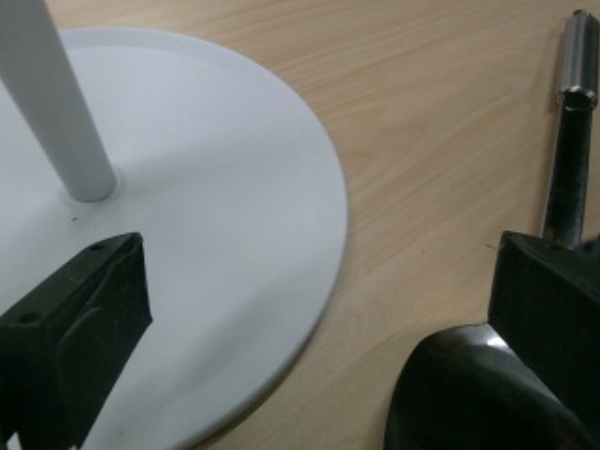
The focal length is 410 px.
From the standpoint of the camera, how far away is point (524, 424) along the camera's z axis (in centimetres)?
12.3

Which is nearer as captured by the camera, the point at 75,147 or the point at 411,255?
the point at 75,147

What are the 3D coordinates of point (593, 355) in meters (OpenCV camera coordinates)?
(0.049, 0.022, 0.070)

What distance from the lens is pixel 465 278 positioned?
17.7cm

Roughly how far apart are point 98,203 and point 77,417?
0.109 m

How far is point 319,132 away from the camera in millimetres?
193

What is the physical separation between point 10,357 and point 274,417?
0.098 meters

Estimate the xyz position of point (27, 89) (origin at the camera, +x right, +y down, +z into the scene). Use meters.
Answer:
(-0.078, -0.039, 0.111)

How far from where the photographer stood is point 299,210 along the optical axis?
169 millimetres

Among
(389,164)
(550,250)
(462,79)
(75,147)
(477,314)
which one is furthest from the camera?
(462,79)

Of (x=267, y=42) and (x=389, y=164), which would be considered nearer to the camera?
(x=389, y=164)

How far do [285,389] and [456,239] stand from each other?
0.102m

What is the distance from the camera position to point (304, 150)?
0.611ft

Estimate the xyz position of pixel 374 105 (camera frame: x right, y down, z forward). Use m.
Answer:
(0.040, -0.065, 0.225)

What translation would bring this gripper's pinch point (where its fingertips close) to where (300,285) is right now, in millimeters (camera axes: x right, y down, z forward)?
(-4, 15, 38)

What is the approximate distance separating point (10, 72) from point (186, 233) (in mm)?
76

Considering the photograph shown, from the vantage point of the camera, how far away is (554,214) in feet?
0.636

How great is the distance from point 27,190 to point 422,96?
20.4 centimetres

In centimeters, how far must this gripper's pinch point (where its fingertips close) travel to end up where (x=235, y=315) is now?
4.7

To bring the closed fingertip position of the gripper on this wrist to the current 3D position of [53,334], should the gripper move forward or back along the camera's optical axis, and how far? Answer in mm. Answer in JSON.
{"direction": "back", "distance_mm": 54}

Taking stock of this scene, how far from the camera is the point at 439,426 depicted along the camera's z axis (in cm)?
12.5

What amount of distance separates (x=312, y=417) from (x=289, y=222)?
0.238 feet

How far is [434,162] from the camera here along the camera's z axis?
210mm

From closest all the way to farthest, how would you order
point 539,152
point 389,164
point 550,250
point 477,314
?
point 550,250 < point 477,314 < point 389,164 < point 539,152

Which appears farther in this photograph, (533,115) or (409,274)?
(533,115)

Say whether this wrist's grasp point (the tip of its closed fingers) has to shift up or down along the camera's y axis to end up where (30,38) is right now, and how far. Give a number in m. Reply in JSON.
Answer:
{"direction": "up", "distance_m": 0.056}

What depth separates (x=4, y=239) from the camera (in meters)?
0.145
